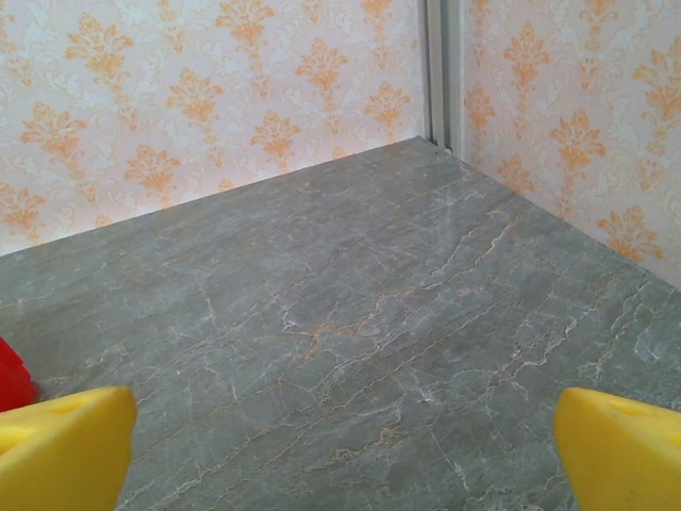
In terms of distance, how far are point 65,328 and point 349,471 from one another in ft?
0.801

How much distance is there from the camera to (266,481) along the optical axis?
189mm

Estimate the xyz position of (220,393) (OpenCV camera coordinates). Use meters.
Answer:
(-0.070, 0.080, 0.235)

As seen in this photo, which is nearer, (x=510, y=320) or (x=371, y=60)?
(x=510, y=320)

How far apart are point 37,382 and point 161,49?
0.319 meters

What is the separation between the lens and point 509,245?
305 mm

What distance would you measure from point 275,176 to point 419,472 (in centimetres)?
36.5

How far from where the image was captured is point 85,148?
427 millimetres

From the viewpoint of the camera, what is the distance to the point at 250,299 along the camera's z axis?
0.300 metres

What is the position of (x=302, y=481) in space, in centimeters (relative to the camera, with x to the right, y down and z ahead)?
(-1.9, 10.4, 18.7)

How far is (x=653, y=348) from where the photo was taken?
214mm

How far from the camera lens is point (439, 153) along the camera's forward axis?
0.459m

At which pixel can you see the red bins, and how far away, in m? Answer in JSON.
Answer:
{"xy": [13, 378], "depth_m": 0.236}

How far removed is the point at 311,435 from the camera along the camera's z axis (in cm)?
20.5

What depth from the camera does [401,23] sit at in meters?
0.470

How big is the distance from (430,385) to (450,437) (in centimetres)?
3.0

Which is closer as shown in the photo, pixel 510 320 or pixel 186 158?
pixel 510 320

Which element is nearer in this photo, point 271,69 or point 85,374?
point 85,374
